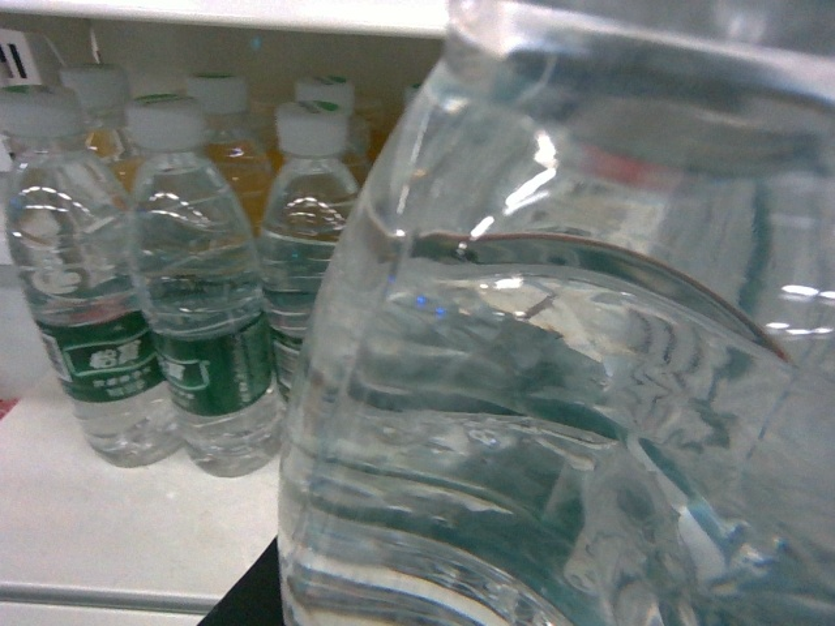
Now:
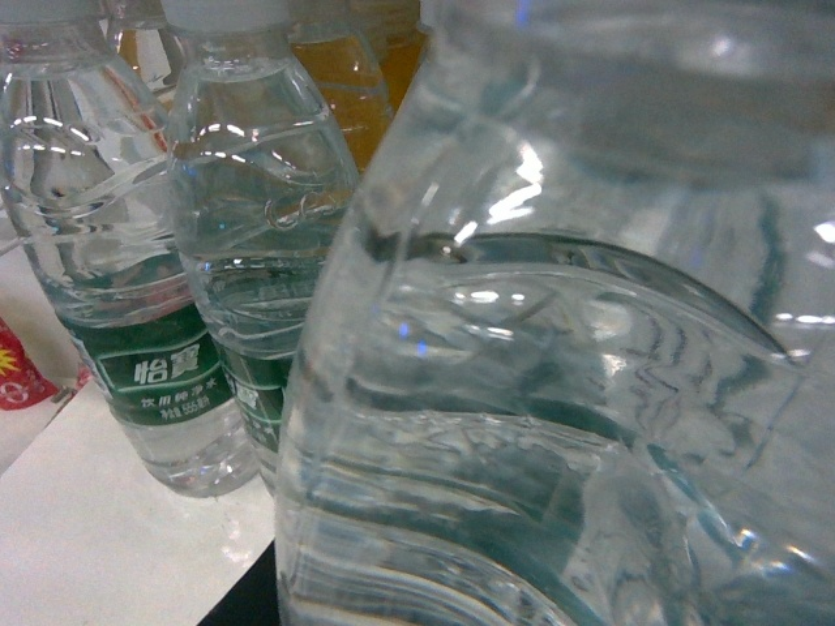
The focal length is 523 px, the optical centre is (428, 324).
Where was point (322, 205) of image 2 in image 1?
[227, 244]
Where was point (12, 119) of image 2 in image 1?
[21, 189]
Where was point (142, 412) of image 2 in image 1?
[93, 392]
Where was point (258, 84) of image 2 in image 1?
[187, 174]
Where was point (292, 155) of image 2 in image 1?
[207, 213]
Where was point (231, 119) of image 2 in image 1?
[171, 190]
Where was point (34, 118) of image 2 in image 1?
[37, 188]
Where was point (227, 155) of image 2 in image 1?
[166, 212]
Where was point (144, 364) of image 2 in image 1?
[99, 353]
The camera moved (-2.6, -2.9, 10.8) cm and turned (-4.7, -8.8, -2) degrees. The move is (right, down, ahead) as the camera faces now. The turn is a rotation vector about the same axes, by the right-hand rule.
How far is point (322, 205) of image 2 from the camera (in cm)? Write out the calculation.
Same point in image 1: (227, 244)
Lens distortion: small
With the camera's turn undone = (227, 244) rotated by (4.7, 8.8, 2) degrees = (316, 199)
Parallax in x = 316 - 322 = -6 px, too small to triangulate
Depth ≈ 15.1 cm
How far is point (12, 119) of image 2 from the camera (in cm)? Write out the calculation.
Same point in image 1: (21, 189)
Lens distortion: small
With the camera's turn undone = (21, 189) rotated by (4.7, 8.8, 2) degrees = (134, 146)
Parallax in x = 134 - 12 = 122 px
Pixels from centre = 134 - 428 = -294 px
Depth = (focal length × move right - pixels from centre × move ahead) / parallax = (523 × (-2.6) - (-294) × 10.8) / 122 = (-1359.8 - (-3175.2)) / 122 = 1815.4 / 122 = 14.9 cm
